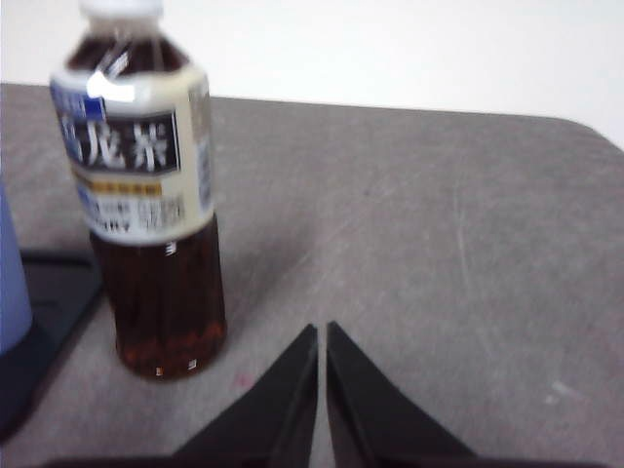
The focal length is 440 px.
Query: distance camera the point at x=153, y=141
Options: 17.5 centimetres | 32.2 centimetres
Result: 17.5 centimetres
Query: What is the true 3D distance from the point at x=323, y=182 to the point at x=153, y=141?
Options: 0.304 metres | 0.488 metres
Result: 0.304 metres
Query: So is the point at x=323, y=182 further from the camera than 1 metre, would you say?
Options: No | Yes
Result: No
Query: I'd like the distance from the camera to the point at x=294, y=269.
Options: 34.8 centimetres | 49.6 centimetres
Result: 34.8 centimetres
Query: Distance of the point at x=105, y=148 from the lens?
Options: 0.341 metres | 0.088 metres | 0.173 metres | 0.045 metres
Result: 0.173 metres
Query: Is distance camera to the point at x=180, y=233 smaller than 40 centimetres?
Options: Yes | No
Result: Yes
